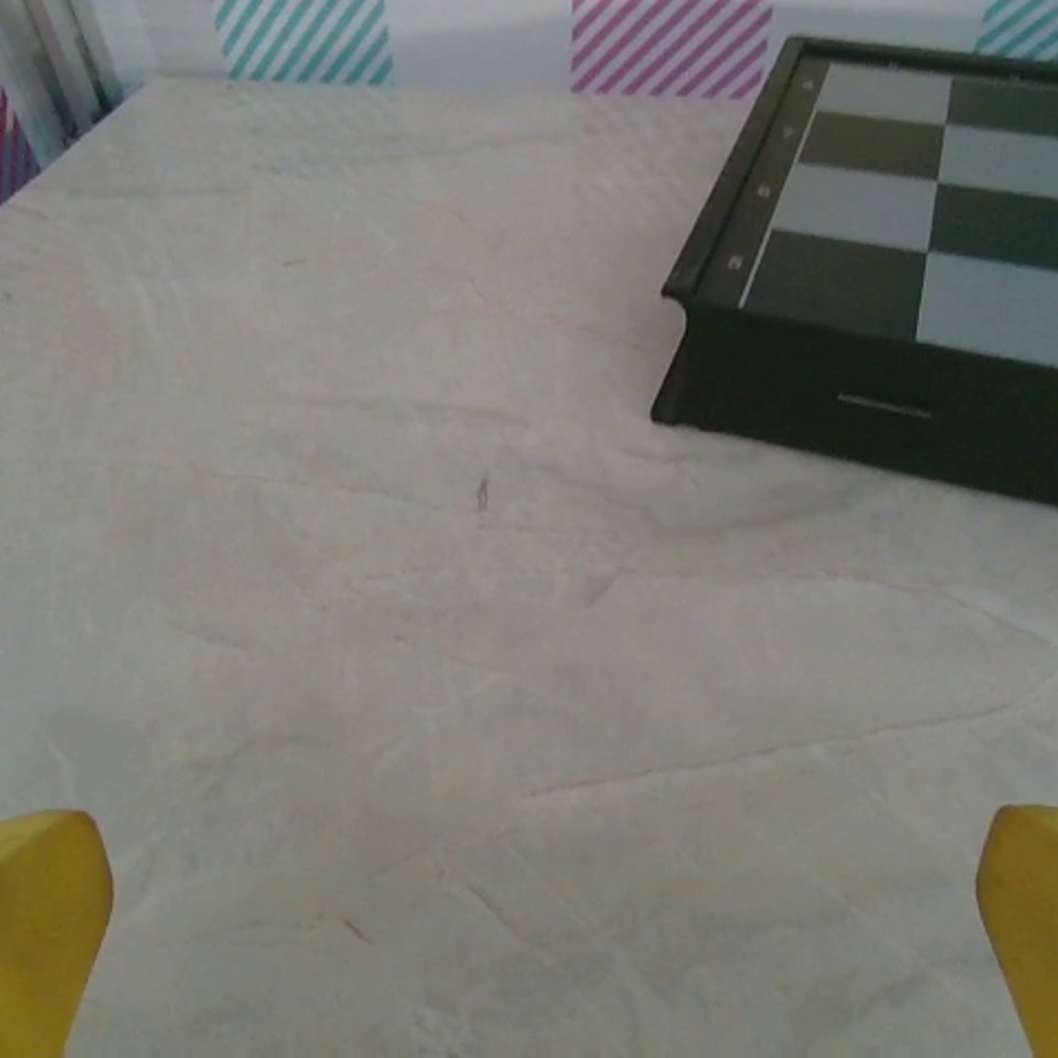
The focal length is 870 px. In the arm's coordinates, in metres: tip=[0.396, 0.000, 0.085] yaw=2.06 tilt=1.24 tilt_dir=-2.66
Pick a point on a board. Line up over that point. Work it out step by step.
Board: pixel (966, 270)
Spot straight below the gripper: (540, 1036)
Offset right in the picture: about 0.110 m
Offset up in the picture: about 0.157 m
Picture right, in the arm's axes = (cos(yaw), sin(yaw)) = (cos(2.06), sin(2.06)) = (-0.470, 0.883)
Picture up, in the arm's axes = (-sin(yaw), cos(yaw)) = (-0.883, -0.470)
Move = offset right * picture right + offset up * picture up = 0.110 * (-0.470, 0.883) + 0.157 * (-0.883, -0.470) = (-0.190, 0.023) m
Target = tip + move = (0.396, 0.000) + (-0.190, 0.023) = (0.206, 0.023) m
Length of the move = sqrt((-0.190)^2 + 0.023^2) = 0.191 m
Lined up to begin with (within 0.02 m)? 0.191 >= 0.02, so no
